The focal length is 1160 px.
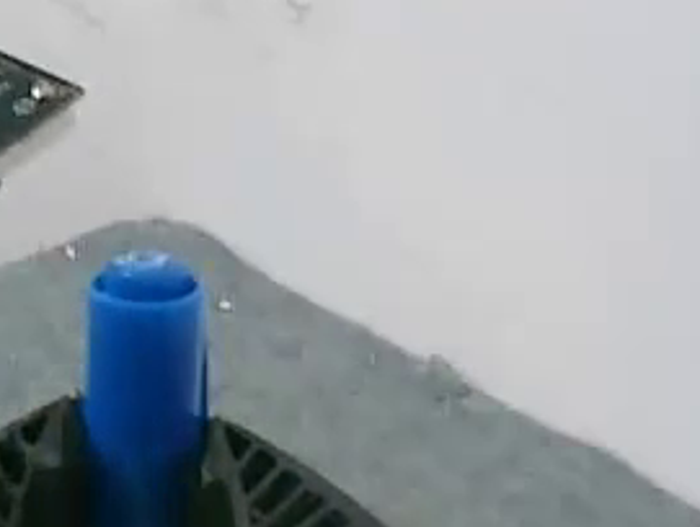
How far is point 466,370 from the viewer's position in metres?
0.683

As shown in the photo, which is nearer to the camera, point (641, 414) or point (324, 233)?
point (641, 414)

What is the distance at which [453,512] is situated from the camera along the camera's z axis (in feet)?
1.700

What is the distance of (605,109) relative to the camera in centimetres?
58.2

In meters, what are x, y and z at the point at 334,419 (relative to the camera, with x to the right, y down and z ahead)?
(-0.008, 0.075, 0.569)

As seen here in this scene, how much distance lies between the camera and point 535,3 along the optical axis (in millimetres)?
595

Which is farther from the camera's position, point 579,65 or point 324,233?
point 324,233

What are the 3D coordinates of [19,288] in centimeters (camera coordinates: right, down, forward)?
(-19.1, 1.5, 66.1)

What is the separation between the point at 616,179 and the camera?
0.587m

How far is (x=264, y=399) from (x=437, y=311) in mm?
150

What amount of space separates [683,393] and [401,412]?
0.134 m

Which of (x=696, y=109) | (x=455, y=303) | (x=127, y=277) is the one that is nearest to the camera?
(x=127, y=277)

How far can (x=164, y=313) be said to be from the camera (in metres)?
0.118

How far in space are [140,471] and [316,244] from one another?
637 millimetres

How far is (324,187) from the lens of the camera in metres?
0.740

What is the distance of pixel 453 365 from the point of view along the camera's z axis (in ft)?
2.259

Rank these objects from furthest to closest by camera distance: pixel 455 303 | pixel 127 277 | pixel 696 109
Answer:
pixel 455 303
pixel 696 109
pixel 127 277

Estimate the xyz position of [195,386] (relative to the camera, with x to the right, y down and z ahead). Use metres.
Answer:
(-0.016, 0.013, 0.123)

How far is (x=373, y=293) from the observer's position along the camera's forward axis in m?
0.726

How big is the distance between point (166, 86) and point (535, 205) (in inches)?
13.01

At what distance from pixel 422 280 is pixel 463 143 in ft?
0.298
